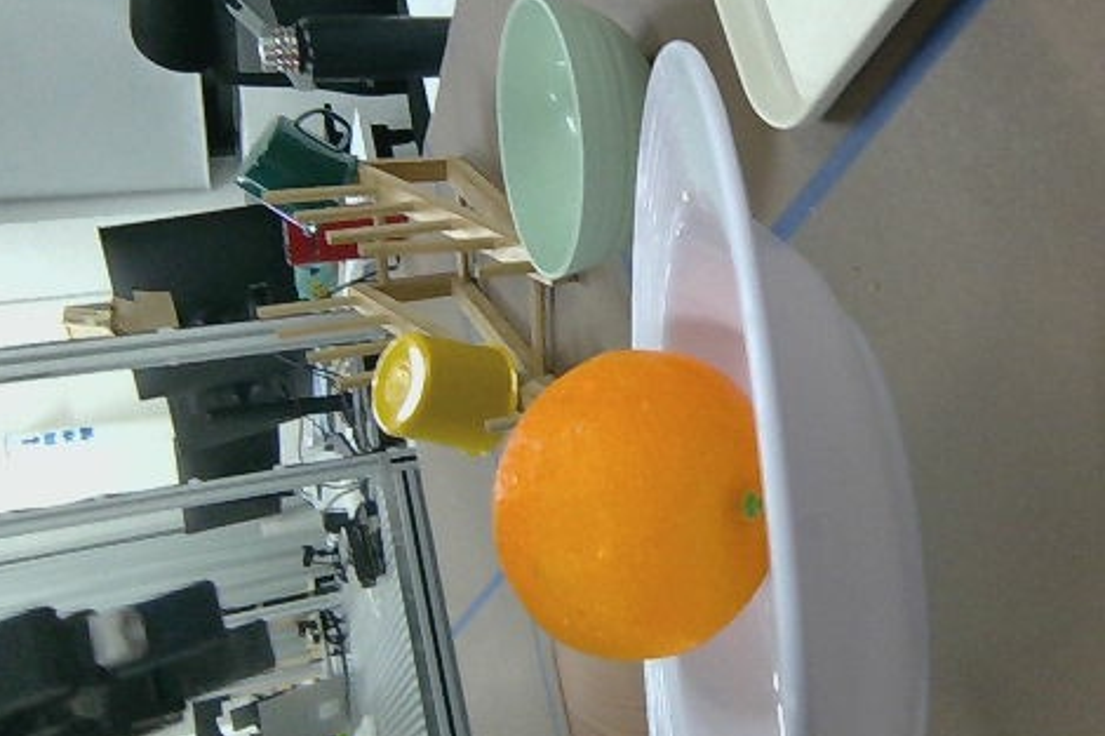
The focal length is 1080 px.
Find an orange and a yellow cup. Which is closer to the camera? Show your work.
Orange: pixel (631, 539), depth ~ 19.7 cm
Yellow cup: pixel (438, 386), depth ~ 72.1 cm
Depths: 19.7 < 72.1
Closer: orange
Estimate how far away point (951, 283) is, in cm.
37.1
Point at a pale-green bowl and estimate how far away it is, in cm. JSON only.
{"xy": [572, 74], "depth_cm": 52.8}
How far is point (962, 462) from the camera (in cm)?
37.6
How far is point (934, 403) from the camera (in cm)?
38.8
